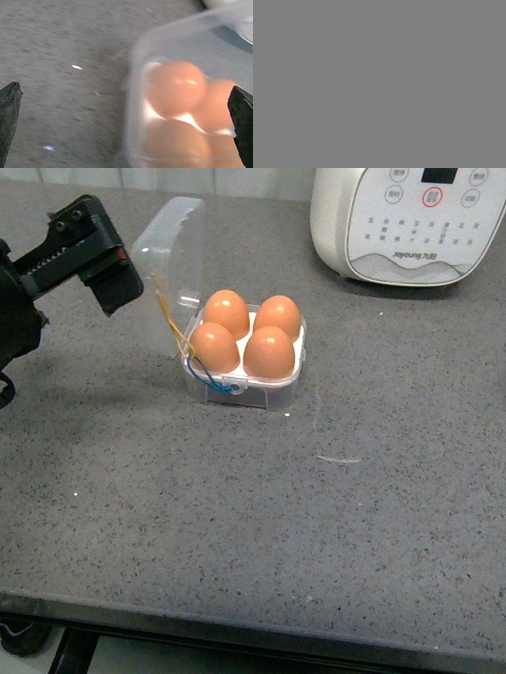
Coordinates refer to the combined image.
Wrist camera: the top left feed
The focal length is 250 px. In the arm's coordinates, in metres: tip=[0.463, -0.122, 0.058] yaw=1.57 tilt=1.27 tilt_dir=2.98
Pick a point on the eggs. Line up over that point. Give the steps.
Eggs: at (175, 88)
Going straight down, the gripper lands at: (51, 154)
Error right in the image ~ 0.065 m
Error up in the image ~ 0.039 m
Image right, in the arm's axes = (cos(yaw), sin(yaw)) = (cos(1.57), sin(1.57)) = (0.001, 1.000)
Image up, in the arm's axes = (-sin(yaw), cos(yaw)) = (-1.000, 0.001)
Move = error right * image right + error up * image up = 0.065 * (0.001, 1.000) + 0.039 * (-1.000, 0.001) = (-0.039, 0.065) m
Goal = tip + move = (0.463, -0.122) + (-0.039, 0.065) = (0.424, -0.057) m
Length of the move = sqrt((-0.039)**2 + 0.065**2) = 0.076 m
Lined up to begin with (within 0.02 m)? 0.076 >= 0.02, so no
